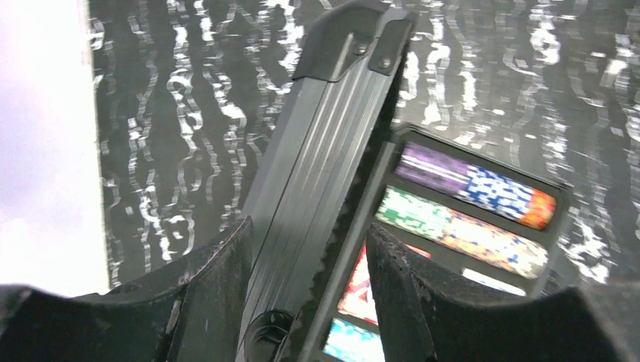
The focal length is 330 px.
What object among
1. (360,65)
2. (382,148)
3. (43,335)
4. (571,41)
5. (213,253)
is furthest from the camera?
(571,41)

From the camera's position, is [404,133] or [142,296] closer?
[142,296]

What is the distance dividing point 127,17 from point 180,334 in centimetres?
46.1

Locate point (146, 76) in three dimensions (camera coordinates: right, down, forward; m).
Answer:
(-0.209, -0.135, 0.405)

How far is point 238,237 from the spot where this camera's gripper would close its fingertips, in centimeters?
3.9

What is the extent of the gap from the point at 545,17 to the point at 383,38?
0.391 m

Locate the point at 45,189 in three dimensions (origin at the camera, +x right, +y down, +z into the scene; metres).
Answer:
(-0.306, 0.006, 0.367)

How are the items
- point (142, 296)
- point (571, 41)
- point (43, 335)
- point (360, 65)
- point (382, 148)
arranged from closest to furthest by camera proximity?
point (43, 335), point (142, 296), point (360, 65), point (382, 148), point (571, 41)

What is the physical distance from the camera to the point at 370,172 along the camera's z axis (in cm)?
34.6

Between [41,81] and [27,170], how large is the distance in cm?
10.3

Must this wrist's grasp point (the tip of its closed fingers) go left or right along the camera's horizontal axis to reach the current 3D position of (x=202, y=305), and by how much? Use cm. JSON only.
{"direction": "left", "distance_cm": 2.6}

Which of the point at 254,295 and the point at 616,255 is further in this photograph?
the point at 616,255

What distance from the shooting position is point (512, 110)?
392mm

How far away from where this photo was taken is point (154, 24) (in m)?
0.403

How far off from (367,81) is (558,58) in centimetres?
39.4

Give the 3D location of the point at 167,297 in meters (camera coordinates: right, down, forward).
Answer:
(-0.029, 0.022, 0.064)

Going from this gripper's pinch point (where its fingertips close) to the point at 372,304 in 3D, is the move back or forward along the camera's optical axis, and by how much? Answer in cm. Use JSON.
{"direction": "forward", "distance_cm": 19.0}

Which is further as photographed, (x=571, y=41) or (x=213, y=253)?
(x=571, y=41)

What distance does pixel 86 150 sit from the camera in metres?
0.409

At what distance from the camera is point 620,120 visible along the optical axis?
389mm

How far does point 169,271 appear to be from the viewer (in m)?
0.086

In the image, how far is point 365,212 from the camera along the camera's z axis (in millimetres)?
345

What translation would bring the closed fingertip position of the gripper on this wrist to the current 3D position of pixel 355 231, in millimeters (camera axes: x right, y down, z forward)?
(46, 33, 197)

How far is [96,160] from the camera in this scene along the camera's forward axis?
16.11 inches

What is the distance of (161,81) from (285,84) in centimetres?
15.6

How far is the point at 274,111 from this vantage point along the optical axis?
0.401 m

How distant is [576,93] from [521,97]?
65 millimetres
